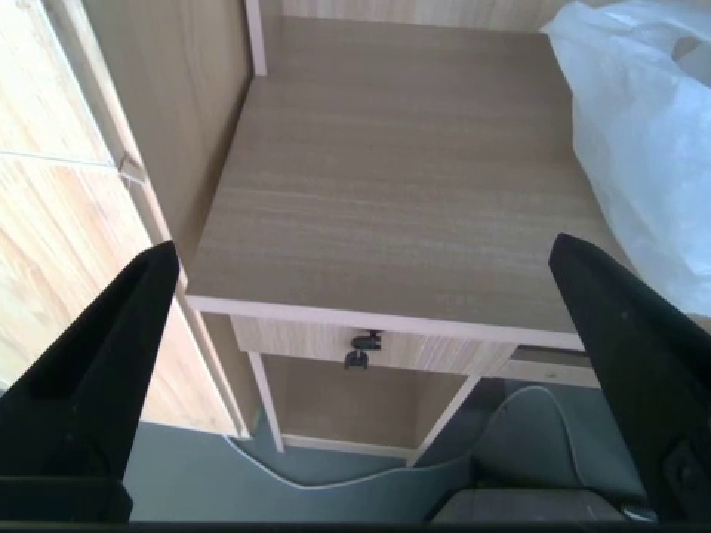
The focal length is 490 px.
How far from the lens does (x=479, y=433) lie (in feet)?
3.58

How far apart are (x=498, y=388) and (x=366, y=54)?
81.6 cm

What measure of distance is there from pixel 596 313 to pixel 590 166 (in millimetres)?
401

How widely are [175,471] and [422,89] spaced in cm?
87.7

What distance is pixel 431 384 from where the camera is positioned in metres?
0.85

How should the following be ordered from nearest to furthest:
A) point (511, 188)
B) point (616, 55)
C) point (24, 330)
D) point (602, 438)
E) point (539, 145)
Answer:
point (616, 55) < point (511, 188) < point (539, 145) < point (24, 330) < point (602, 438)

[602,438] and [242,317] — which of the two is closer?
[242,317]

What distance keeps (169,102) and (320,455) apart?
833 mm

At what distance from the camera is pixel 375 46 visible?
67.0 cm

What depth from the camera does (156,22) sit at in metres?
0.37

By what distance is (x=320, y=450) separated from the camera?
1.04m

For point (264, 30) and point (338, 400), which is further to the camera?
point (338, 400)

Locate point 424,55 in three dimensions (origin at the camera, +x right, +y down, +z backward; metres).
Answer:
(0.091, -0.280, -0.667)

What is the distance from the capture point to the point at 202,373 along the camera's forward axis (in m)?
0.69

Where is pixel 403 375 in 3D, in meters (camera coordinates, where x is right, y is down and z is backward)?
(0.100, 0.228, -1.029)

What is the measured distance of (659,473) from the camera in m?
0.10

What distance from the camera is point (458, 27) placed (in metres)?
0.71

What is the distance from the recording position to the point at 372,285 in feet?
1.47

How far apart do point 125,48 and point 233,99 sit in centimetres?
24.9

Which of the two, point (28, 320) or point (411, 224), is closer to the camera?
point (411, 224)

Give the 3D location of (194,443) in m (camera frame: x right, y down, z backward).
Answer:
(-0.346, 0.383, -1.027)

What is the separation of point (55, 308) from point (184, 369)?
0.19m

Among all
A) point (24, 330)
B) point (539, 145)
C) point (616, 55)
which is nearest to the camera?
point (616, 55)
